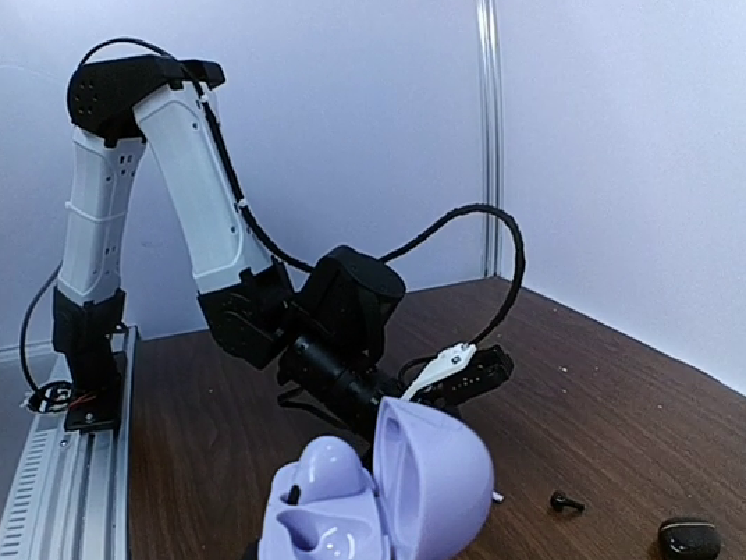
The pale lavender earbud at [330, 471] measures 0.5 inches across.
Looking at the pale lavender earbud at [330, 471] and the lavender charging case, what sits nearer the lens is the lavender charging case.
